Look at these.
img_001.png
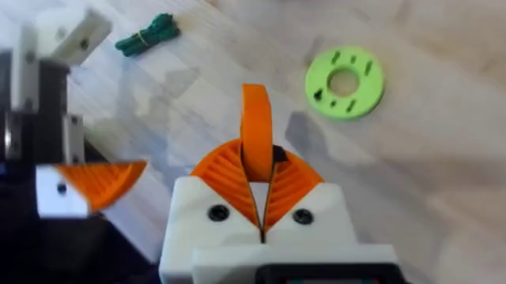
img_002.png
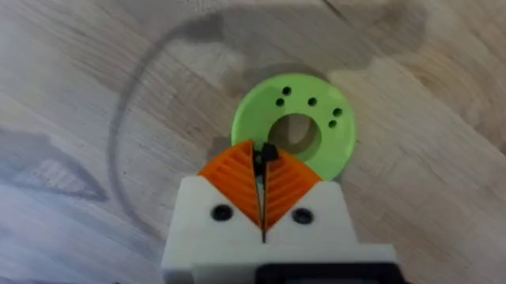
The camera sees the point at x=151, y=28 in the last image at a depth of 19.3cm.
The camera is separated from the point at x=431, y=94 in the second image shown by 21.5cm.
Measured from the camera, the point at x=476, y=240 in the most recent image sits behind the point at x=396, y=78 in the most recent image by 5.0cm.
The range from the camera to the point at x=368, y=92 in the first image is 32.6cm.
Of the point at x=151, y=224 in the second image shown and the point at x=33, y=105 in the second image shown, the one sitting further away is the point at x=151, y=224 in the second image shown.
